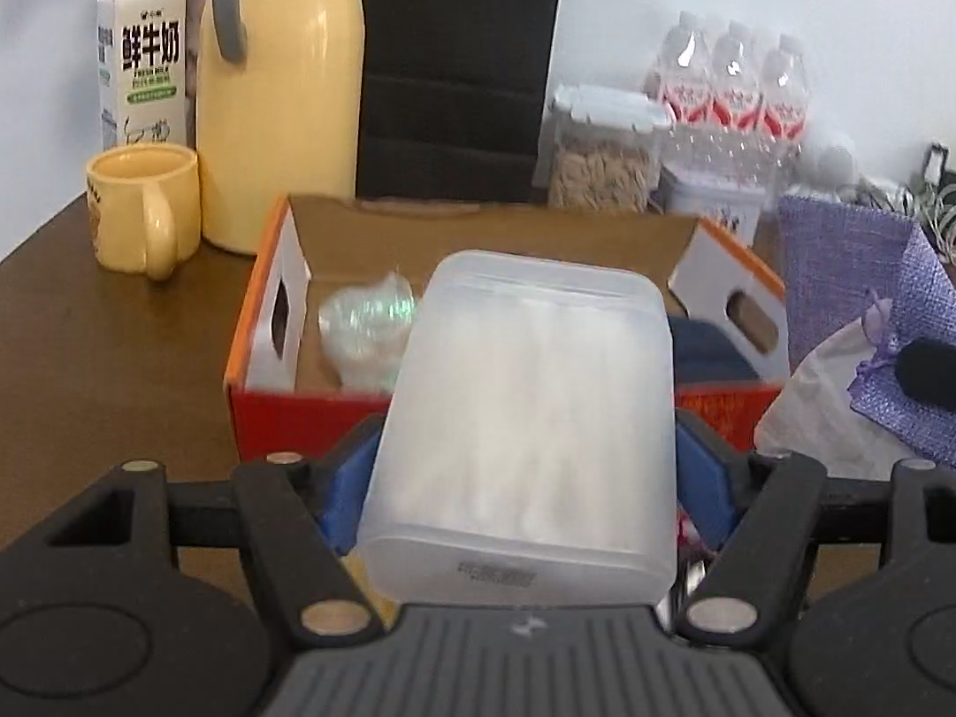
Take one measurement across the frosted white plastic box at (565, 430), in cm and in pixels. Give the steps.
True size ≈ 5.7 cm
Endpoints: (384, 425), (674, 434)
Size in the image = √((674 − 384)² + (434 − 425)²) = 290 px
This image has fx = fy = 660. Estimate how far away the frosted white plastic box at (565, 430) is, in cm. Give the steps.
Distance = focal length × true size / size in the image = 660 × 5.7 / 290 = 13.0 cm
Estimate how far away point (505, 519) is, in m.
0.110
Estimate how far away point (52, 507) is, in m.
0.239
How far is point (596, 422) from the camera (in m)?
0.127
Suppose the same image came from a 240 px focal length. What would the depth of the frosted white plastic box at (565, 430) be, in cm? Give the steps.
Distance = focal length × true size / size in the image = 240 × 5.7 / 290 = 4.7 cm
